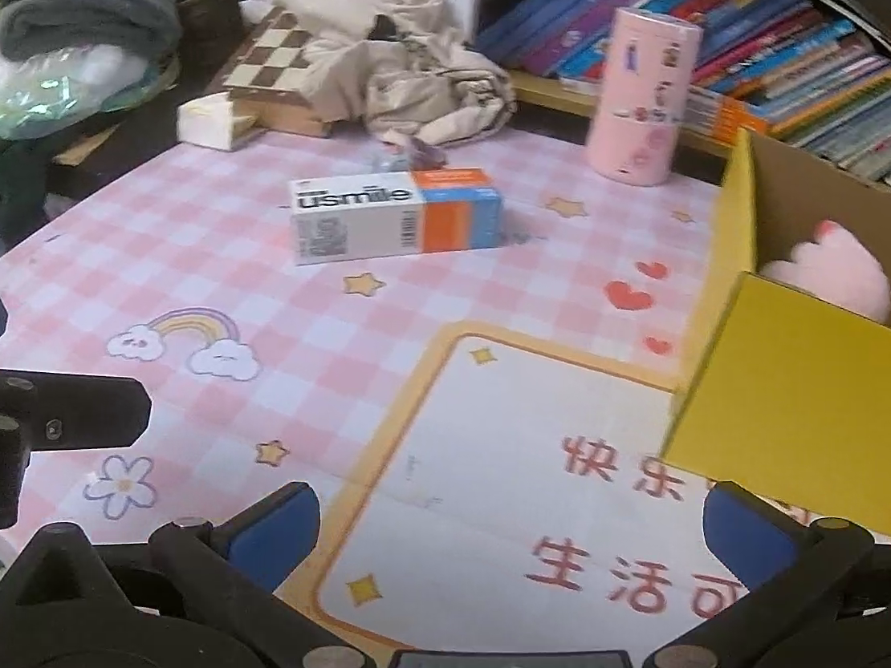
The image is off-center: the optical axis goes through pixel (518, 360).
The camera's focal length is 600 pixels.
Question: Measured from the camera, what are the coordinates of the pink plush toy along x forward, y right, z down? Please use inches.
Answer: 13.0, 7.9, -1.9

